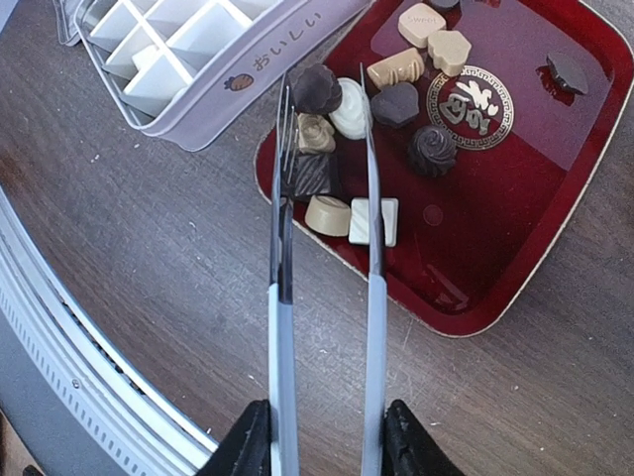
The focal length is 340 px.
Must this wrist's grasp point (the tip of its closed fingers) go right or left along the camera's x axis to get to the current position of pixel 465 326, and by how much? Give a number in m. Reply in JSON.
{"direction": "right", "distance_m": 0.077}

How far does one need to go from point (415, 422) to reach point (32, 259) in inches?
15.28

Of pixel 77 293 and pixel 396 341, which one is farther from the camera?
pixel 77 293

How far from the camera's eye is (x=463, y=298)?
0.182 metres

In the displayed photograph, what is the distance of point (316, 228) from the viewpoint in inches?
7.01

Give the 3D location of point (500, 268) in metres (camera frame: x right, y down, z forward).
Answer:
(0.104, 0.019, 0.176)

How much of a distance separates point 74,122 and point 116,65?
11.5cm

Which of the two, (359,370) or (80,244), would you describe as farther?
(80,244)

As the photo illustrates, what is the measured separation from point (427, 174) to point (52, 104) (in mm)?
374

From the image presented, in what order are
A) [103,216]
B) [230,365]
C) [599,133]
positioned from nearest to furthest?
[599,133] → [230,365] → [103,216]

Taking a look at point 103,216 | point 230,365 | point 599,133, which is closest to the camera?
point 599,133

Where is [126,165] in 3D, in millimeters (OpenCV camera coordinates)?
(-157, -56, 234)

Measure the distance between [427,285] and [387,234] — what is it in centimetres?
4.0

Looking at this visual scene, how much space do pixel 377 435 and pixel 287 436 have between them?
0.078ft

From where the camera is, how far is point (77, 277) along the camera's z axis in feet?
0.816

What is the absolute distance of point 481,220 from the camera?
17.9 cm

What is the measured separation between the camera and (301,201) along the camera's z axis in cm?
19.1

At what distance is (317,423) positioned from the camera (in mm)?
202

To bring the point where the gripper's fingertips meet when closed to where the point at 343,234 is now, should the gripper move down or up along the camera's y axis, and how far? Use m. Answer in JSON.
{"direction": "up", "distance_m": 0.055}

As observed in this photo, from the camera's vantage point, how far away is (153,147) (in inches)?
8.98

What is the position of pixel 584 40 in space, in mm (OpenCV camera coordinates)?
(185, -137, 158)

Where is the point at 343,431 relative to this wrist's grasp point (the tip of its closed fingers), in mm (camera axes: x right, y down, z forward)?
(13, 76, 106)

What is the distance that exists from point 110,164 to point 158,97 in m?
0.085

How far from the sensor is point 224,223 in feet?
0.704

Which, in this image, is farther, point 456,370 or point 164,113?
point 456,370

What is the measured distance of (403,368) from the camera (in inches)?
7.48

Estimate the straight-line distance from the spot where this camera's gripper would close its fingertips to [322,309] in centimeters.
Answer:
10.9
